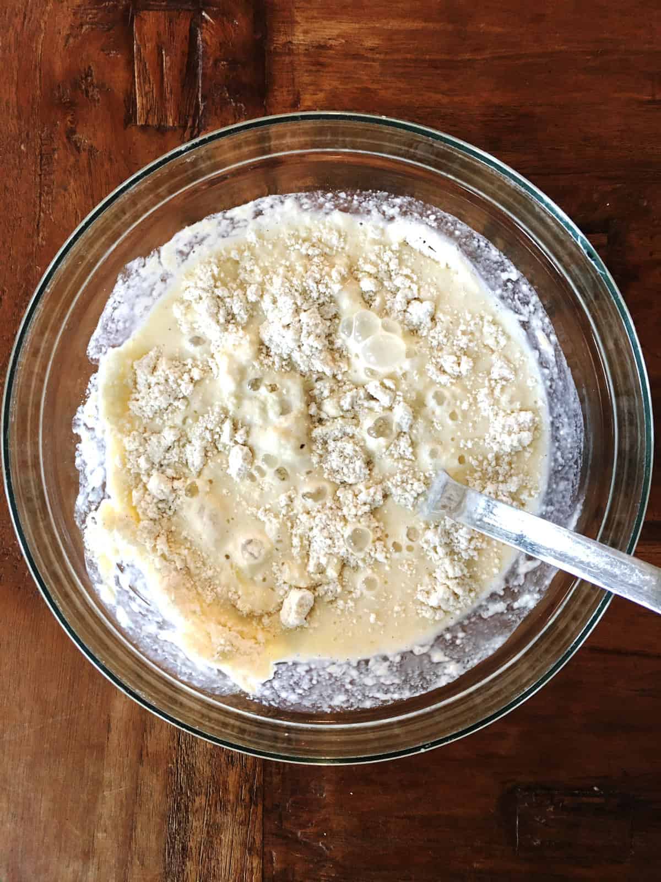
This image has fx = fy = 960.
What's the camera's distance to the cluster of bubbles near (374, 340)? approx. 0.328m
